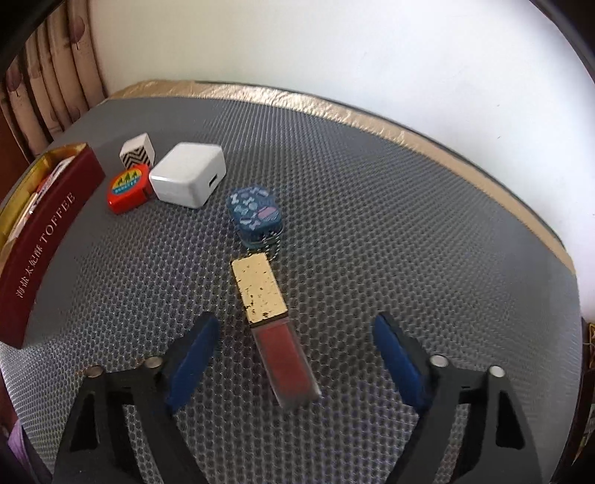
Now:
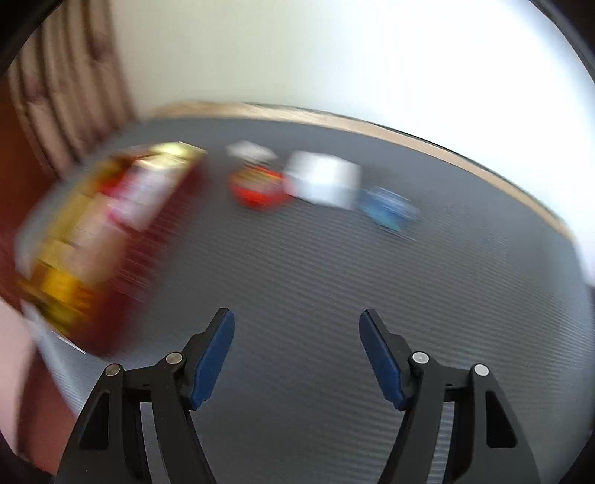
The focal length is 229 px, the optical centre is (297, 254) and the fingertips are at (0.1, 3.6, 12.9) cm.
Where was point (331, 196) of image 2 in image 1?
[193, 199]
